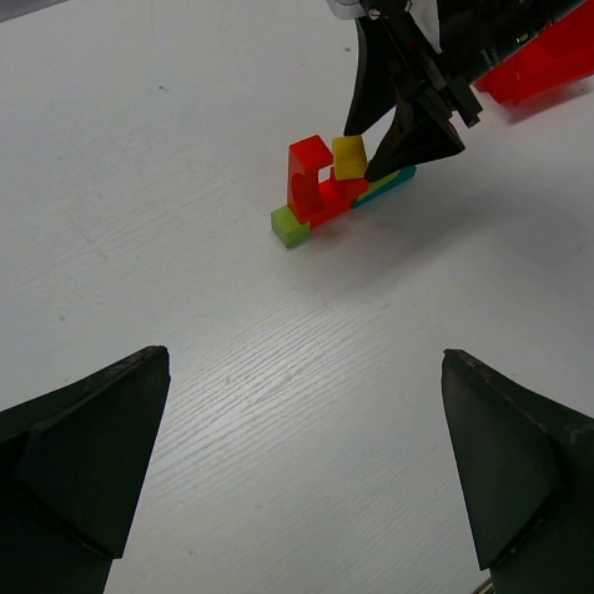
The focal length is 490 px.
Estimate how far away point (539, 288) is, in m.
0.44
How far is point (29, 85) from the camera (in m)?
0.49
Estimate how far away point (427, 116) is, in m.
0.33
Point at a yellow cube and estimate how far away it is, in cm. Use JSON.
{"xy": [350, 162], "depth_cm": 39.4}
